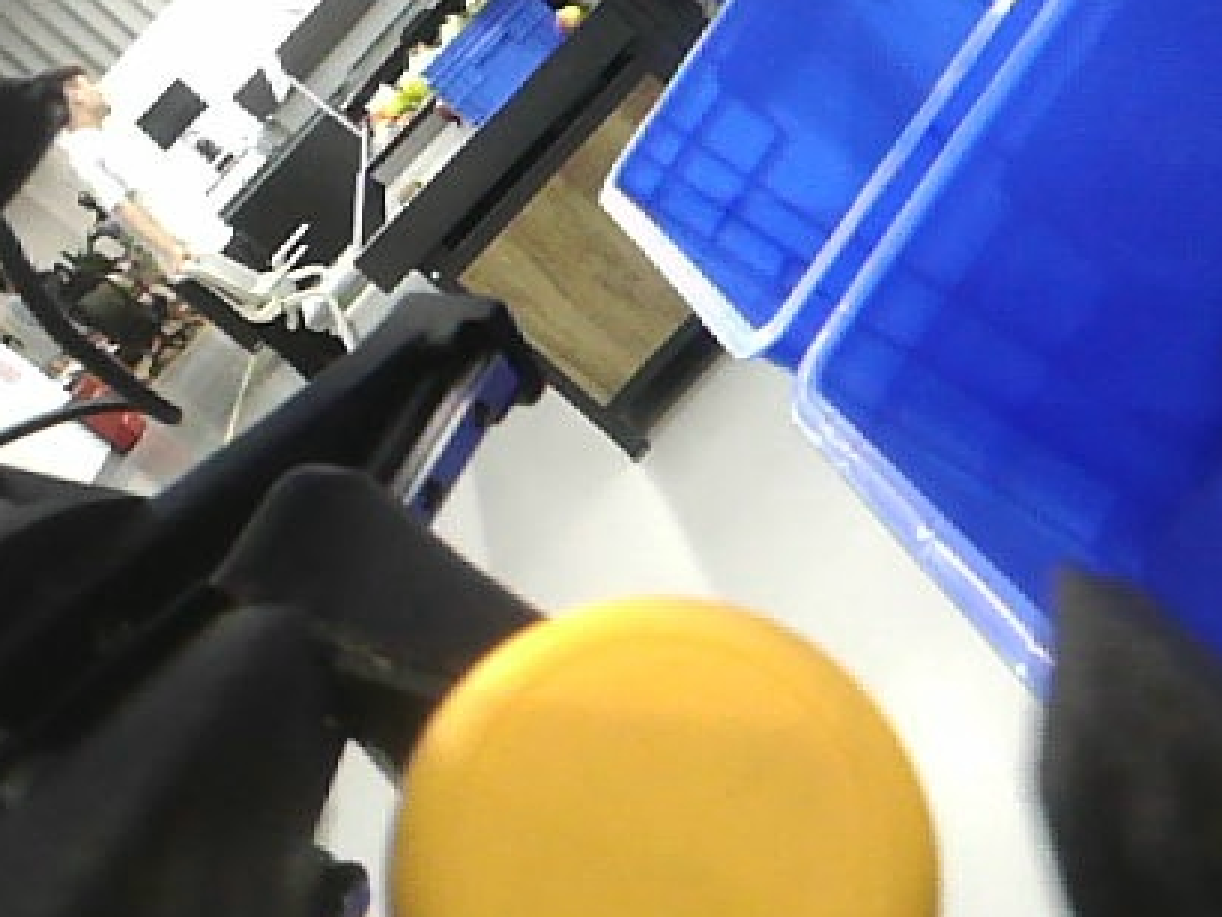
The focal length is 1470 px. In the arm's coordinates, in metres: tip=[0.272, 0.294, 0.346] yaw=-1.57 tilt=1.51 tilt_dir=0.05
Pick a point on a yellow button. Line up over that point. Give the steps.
Yellow button: pixel (664, 831)
Spot straight below the gripper: (682, 701)
Offset right in the picture ≈ 0.000 m
Offset up in the picture ≈ -0.016 m
Picture right, in the arm's axes = (cos(yaw), sin(yaw)) = (cos(-1.57), sin(-1.57)) = (0.001, -1.000)
Picture up, in the arm's axes = (-sin(yaw), cos(yaw)) = (1.000, 0.001)
Move = offset right × picture right + offset up × picture up = 0.000 × (0.001, -1.000) + (-0.016) × (1.000, 0.001) = (-0.016, 0.000) m
Target = tip + move = (0.272, 0.294) + (-0.016, 0.000) = (0.256, 0.294) m
Length of the move = √((-0.016)² + 0.000²) = 0.016 m
Lined up already (within 0.02 m)? 0.016 < 0.02, so yes
